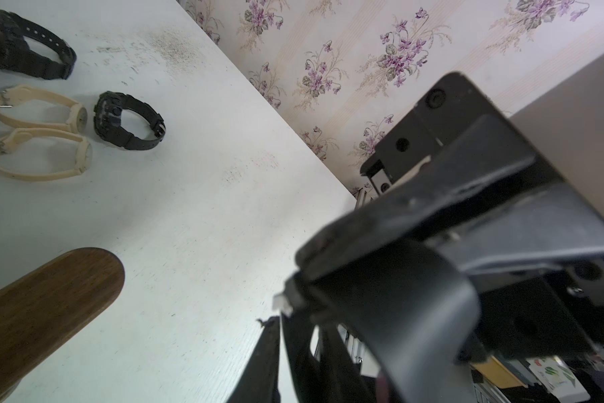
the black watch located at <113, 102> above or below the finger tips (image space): above
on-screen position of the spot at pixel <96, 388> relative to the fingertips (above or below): below
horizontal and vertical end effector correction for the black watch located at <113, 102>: left by 23.2 cm, up by 6.1 cm
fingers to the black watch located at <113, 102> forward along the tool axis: 23.8 cm
